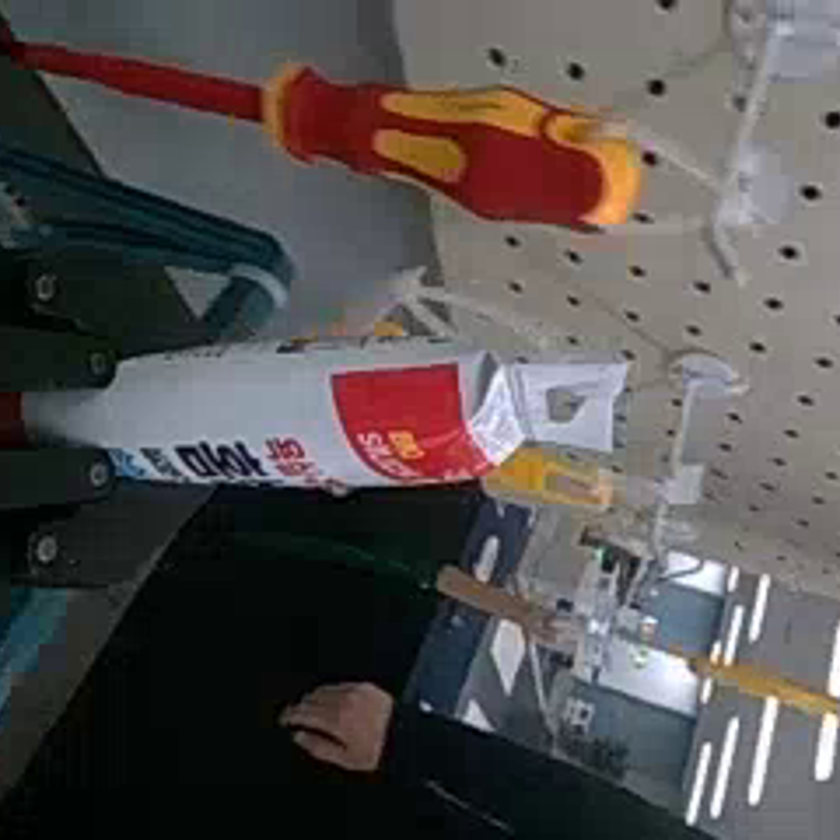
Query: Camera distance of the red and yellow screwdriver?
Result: 7.2 inches
